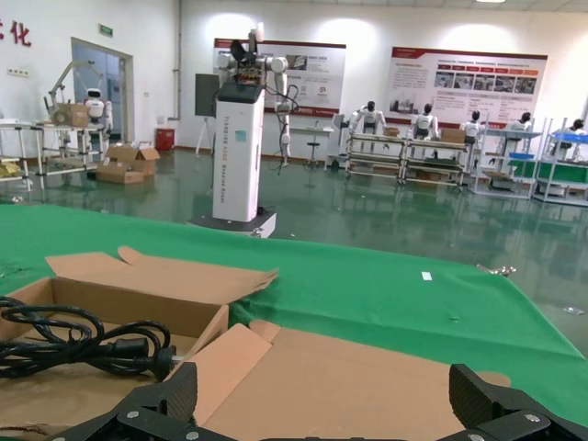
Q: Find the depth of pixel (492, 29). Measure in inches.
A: 218.2 inches, roughly.
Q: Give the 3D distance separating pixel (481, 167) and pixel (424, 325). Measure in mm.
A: 5747 millimeters or so.
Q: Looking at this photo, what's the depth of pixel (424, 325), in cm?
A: Estimated at 53.0 centimeters.
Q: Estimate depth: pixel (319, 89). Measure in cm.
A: Looks like 612.7 centimeters.
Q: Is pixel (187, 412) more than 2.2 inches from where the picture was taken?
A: Yes.
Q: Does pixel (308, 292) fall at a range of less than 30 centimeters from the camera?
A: No.
